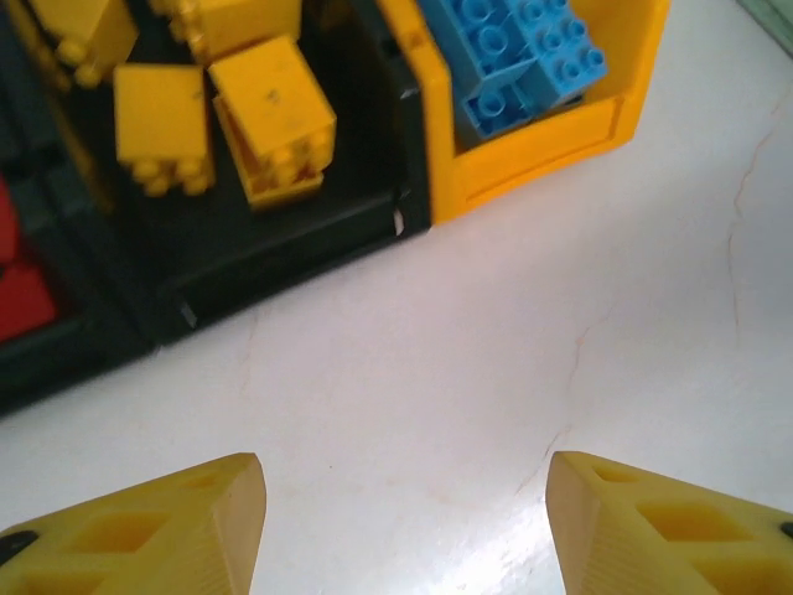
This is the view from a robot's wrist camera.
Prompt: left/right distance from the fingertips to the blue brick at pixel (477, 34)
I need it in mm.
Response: About 32 mm to the right, I think.

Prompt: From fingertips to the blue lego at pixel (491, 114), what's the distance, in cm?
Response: 18.9 cm.

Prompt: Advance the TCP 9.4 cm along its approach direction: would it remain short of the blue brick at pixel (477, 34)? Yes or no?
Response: Yes.

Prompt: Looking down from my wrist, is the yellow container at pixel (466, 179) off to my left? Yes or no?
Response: No.

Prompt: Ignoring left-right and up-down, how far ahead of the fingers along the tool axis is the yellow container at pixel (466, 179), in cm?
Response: Around 13.9 cm forward.

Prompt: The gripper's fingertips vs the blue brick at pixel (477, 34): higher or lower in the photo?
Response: The gripper's fingertips are lower in the photo.

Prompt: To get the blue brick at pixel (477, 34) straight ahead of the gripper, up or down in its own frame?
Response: It's up in the gripper's frame.

